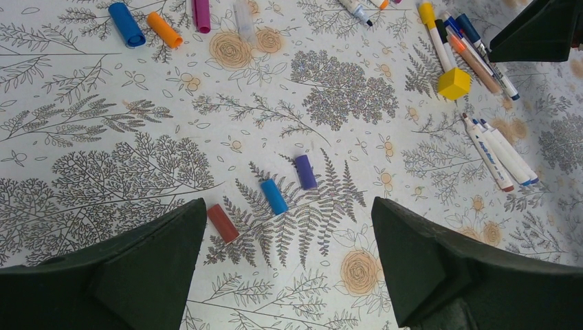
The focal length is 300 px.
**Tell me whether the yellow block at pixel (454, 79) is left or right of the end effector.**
The lateral correction needed for the yellow block at pixel (454, 79) is to the right.

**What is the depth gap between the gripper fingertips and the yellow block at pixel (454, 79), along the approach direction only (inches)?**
The axial distance from the jaws to the yellow block at pixel (454, 79) is 8.8 inches.

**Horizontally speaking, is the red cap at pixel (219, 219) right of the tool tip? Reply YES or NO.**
NO.

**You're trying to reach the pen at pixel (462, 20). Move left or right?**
The pen at pixel (462, 20) lies to the gripper's right.

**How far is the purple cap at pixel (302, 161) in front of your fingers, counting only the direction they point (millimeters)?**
For the fingertips to be even with the purple cap at pixel (302, 161), the arm must advance 95 millimeters.

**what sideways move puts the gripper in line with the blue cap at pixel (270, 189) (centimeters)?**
I need to move sideways to line up with the blue cap at pixel (270, 189), and the move is 1.7 centimeters left.

